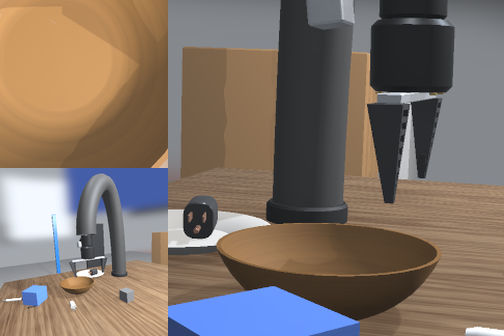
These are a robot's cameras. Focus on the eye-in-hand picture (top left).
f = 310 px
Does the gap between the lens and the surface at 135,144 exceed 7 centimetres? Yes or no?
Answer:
yes
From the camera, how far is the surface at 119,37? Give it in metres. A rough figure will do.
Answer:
0.18 metres
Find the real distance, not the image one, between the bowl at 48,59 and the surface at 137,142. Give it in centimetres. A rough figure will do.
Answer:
7 centimetres
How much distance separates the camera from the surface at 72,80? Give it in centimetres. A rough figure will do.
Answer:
19 centimetres
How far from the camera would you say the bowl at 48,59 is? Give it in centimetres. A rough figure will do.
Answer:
18 centimetres
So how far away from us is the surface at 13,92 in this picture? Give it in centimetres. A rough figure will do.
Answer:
19 centimetres
